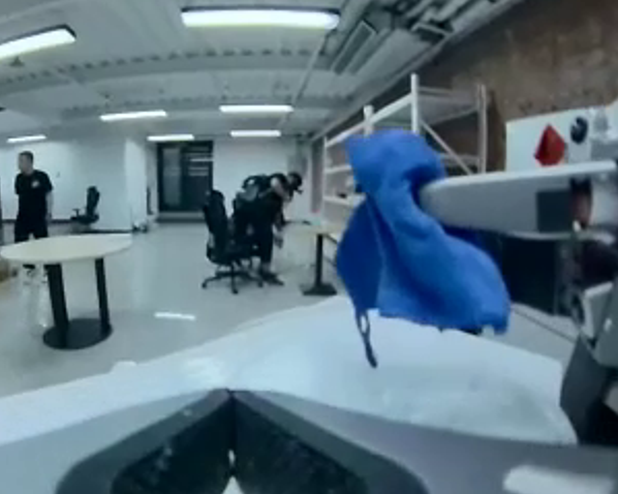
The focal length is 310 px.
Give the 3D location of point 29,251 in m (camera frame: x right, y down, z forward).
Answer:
(-1.820, 0.044, 1.505)

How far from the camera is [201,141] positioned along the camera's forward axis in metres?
4.775

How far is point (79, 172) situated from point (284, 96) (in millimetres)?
3713

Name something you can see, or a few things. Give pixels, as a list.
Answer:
- hanging cloth [412,259]

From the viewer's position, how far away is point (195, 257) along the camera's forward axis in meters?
4.263

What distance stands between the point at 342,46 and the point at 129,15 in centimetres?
235.5

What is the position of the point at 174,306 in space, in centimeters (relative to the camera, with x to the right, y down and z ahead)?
(-121.5, 57.3, 264.1)

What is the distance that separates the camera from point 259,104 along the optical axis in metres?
4.508

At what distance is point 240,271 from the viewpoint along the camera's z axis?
348.3 centimetres

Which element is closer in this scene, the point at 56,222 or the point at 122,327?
the point at 122,327

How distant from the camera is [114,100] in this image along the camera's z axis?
391.5 cm

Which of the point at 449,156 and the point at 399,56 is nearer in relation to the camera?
the point at 449,156

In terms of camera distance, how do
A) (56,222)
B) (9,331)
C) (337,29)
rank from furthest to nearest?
(56,222) → (337,29) → (9,331)

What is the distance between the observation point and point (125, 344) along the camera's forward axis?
192.9cm

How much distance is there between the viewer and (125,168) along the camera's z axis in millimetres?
4326

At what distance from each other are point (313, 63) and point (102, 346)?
141.30 inches

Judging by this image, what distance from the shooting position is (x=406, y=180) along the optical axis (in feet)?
0.570

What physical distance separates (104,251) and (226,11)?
76.08 inches
